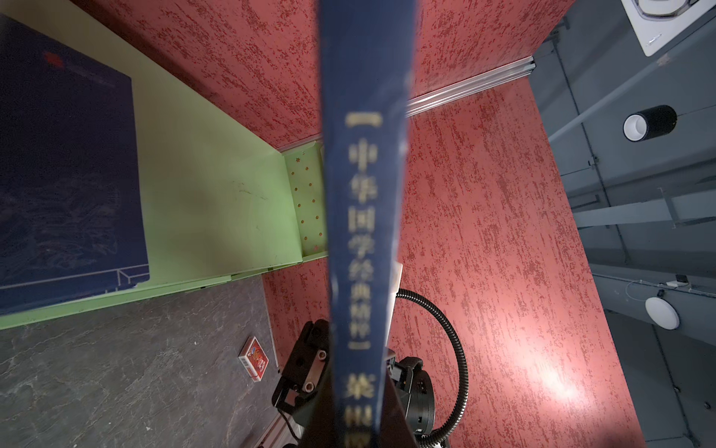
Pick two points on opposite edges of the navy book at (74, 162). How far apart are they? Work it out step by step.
Actual size ~ 13.0 cm
Opposite edges: (74, 50), (74, 299)
Apparent size = 299 - 50 = 249 px
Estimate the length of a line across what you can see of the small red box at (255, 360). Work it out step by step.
Actual size ~ 9.6 cm
Opposite edges: (245, 344), (263, 374)
Apparent size = sqrt((263 - 245)**2 + (374 - 344)**2) = 35 px
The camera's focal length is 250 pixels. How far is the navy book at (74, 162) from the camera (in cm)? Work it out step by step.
Distance = focal length * actual size / apparent size = 250 * 13.0 / 249 = 13.1 cm
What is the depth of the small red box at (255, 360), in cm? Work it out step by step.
Distance = focal length * actual size / apparent size = 250 * 9.6 / 35 = 68.6 cm
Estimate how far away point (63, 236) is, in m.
0.129
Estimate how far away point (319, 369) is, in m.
0.192
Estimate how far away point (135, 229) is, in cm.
16.3
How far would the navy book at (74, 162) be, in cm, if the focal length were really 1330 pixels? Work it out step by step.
Distance = focal length * actual size / apparent size = 1330 * 13.0 / 249 = 69.4 cm
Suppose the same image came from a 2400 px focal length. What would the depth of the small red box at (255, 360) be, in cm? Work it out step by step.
Distance = focal length * actual size / apparent size = 2400 * 9.6 / 35 = 658.3 cm
